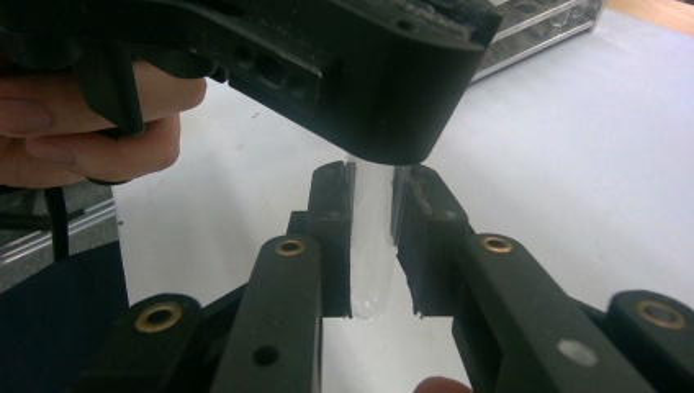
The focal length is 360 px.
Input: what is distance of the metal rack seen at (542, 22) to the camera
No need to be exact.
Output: roughly 0.30m
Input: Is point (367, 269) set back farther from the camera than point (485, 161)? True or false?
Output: false
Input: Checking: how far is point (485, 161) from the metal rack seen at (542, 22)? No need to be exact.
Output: roughly 0.15m
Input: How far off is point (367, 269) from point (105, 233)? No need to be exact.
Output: roughly 1.22m
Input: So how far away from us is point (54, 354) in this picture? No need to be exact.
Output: roughly 0.24m
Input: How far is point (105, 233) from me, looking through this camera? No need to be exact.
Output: roughly 1.07m
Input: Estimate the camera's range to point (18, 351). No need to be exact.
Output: roughly 0.24m
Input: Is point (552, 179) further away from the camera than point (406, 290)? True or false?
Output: true
